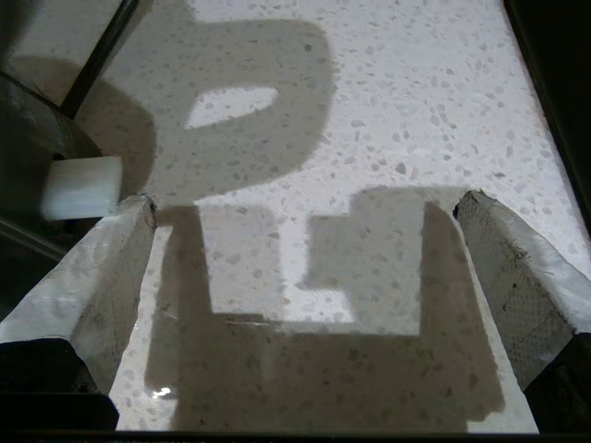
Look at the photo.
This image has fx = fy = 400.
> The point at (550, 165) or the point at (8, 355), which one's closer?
The point at (8, 355) sits closer.
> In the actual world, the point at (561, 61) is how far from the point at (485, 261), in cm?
The distance is about 11.0 centimeters.
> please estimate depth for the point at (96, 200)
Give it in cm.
11.8 centimeters from the camera.
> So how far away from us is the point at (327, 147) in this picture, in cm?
Somewhere near 16.3 centimeters.
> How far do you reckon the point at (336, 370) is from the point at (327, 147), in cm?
About 8.5 centimeters, straight-line.
